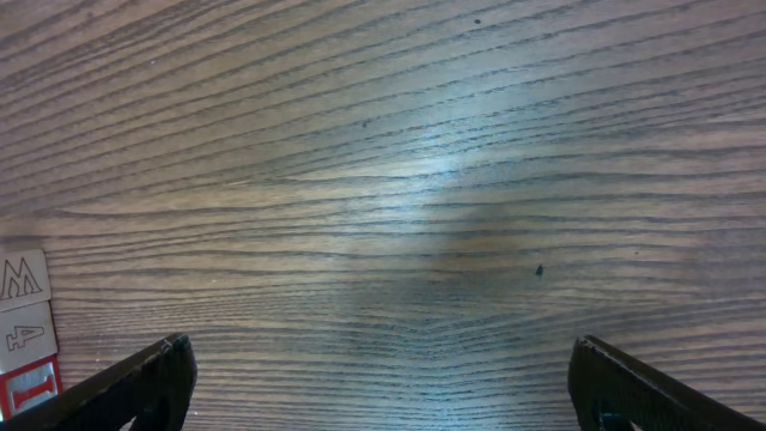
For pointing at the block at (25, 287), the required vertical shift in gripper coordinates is down.
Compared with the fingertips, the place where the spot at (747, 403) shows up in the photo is lower.
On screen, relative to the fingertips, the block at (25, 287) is higher.
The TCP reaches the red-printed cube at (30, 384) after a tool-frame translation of 18.8 cm to the left, 9.9 cm down and 7.7 cm forward.
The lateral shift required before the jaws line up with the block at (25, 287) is 19.4 cm to the left.
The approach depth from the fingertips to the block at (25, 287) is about 10.1 cm.
